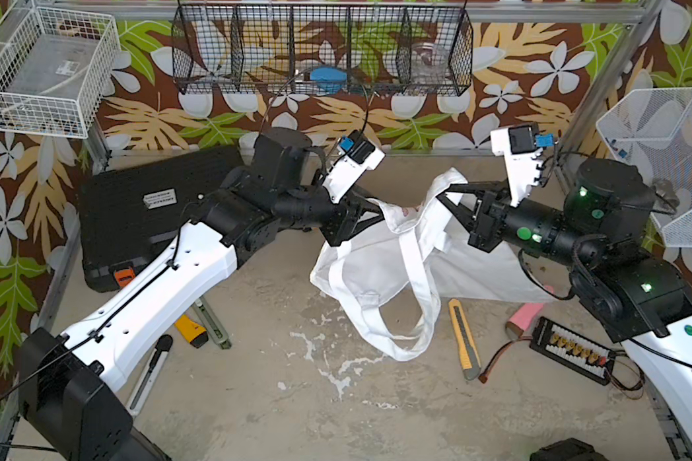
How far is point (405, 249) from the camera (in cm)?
65.4
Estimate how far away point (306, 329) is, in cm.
93.8
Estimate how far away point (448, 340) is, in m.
0.928
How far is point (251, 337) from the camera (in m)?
0.926
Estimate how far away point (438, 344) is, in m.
0.919
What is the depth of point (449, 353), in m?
0.909
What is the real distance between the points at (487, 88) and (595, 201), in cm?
71.8
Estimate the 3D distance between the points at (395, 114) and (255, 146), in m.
0.698
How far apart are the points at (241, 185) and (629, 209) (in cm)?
40.4
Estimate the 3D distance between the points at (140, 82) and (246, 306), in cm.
56.5
